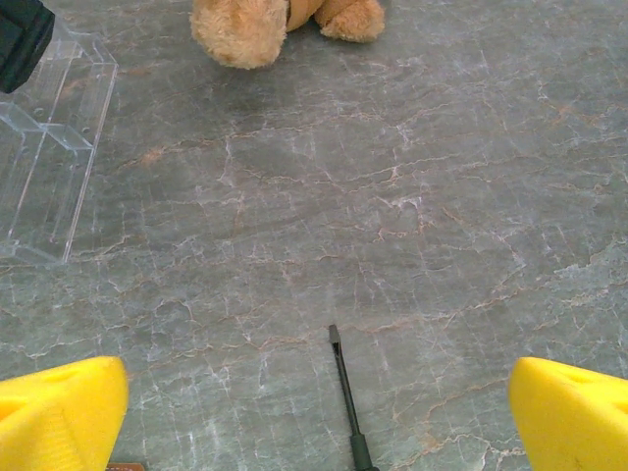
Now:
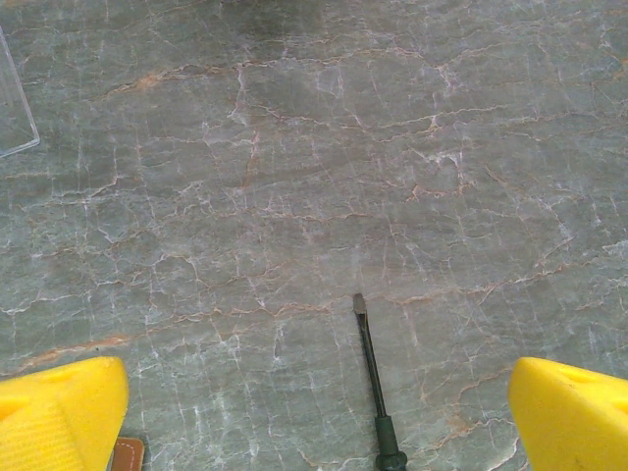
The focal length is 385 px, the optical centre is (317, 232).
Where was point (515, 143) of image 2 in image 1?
[468, 185]
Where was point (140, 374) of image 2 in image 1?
[142, 405]
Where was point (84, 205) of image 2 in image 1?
[97, 262]
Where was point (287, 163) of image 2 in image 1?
[269, 216]
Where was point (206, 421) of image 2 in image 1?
[200, 446]
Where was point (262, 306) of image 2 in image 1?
[248, 340]
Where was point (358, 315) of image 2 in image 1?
[333, 344]
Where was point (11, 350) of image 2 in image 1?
hidden
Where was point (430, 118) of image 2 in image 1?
[391, 169]
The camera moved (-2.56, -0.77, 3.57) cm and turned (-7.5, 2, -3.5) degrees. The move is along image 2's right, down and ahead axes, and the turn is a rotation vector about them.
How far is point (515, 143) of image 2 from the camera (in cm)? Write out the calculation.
Match in image 1: (468, 185)
Lens distortion: small
Without the rotation = (468, 185) rotated by (7.5, -2, 3.5) degrees = (460, 143)
Parallax in x = 460 − 515 = -55 px
Pixels from centre = 460 − 317 = 143 px
Depth = (focal length × move right − pixels from centre × move ahead) ÷ parallax = (385 × (-2.56) − 143 × 3.57) ÷ (-55) = (-985.6 − 510.51) ÷ (-55) = -1496.11 ÷ (-55) = 27.2 cm
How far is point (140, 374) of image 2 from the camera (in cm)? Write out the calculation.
Match in image 1: (142, 405)
Lens distortion: small
Without the rotation = (142, 405) rotated by (7.5, -2, 3.5) degrees = (126, 339)
Parallax in y = 339 − 374 = -35 px
Pixels from centre = 339 − 232 = 107 px
Depth = (focal length × move down − pixels from centre × move ahead) ÷ parallax = (385 × (-0.77) − 107 × 3.57) ÷ (-35) = (-296.45 − 381.99) ÷ (-35) = -678.44 ÷ (-35) = 19.4 cm
